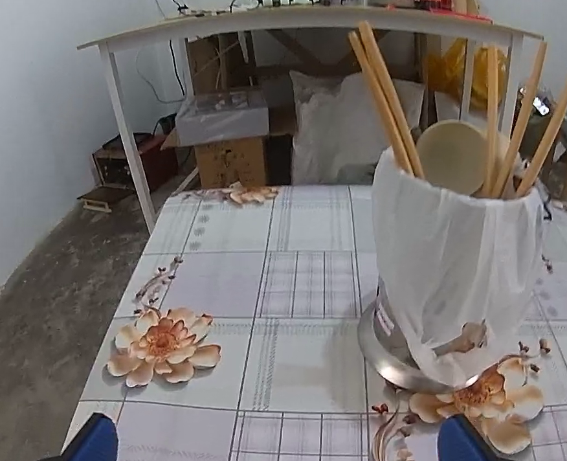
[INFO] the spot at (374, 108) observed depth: 145 centimeters
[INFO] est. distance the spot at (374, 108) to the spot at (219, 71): 70 centimeters
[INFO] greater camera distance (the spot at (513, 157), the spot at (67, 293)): The spot at (67, 293)
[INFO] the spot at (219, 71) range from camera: 167 centimeters
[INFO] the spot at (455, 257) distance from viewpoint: 21 centimeters
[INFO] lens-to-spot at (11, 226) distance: 128 centimeters
